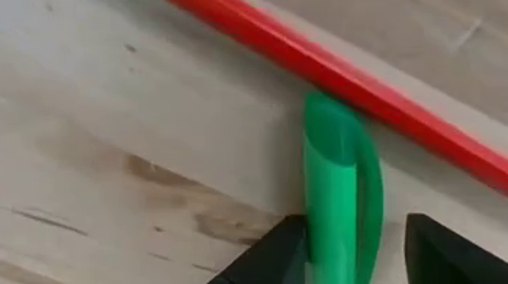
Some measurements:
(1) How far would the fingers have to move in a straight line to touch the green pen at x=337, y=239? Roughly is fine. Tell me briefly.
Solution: Measured at the fingertips, my distance to the green pen at x=337, y=239 is 6 mm.
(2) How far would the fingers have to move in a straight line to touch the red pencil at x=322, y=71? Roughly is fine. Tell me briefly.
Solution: Measured at the fingertips, my distance to the red pencil at x=322, y=71 is 38 mm.
